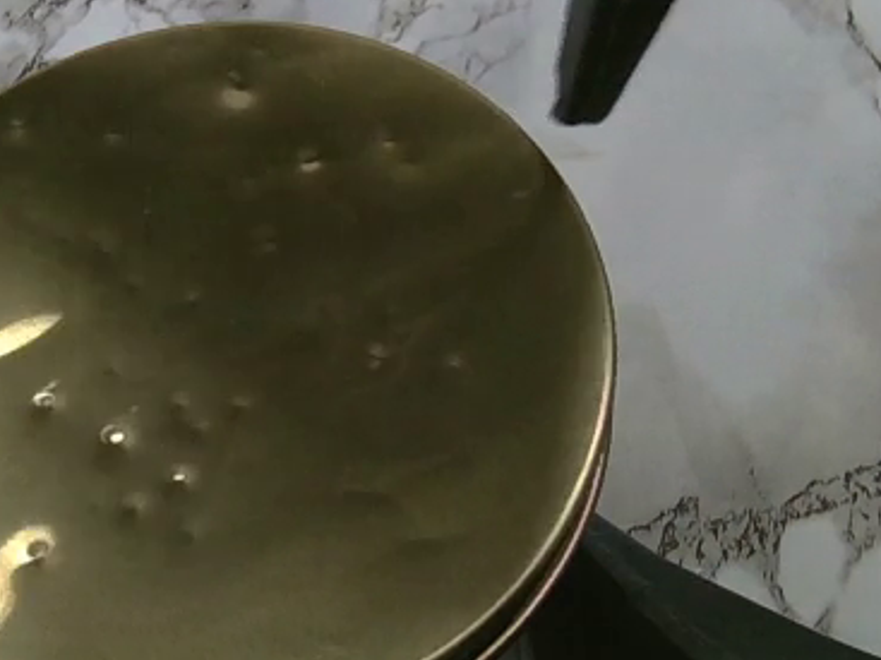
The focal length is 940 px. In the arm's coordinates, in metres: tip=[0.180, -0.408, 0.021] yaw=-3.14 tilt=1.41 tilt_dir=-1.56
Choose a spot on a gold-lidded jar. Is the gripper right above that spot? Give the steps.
Gold-lidded jar: pixel (217, 366)
Where the gripper would land: (271, 506)
Gap right in the image ≈ 0.003 m
Gap up in the image ≈ -0.012 m (as if seen from straight overhead; perspective puts the point's pixel above the landing spot)
Image right, in the arm's axes = (cos(yaw), sin(yaw)) = (cos(-3.14), sin(-3.14)) = (-1.000, -0.002)
Image up, in the arm's axes = (-sin(yaw), cos(yaw)) = (0.002, -1.000)
Move = gap right · image right + gap up · image up = 0.003 · (-1.000, -0.002) + (-0.012) · (0.002, -1.000) = (-0.003, 0.012) m
Target = tip + move = (0.180, -0.408) + (-0.003, 0.012) = (0.177, -0.396) m
Length of the move = √((-0.003)² + 0.012²) = 0.012 m
Lined up (within 0.02 m)? 0.012 < 0.02, so yes
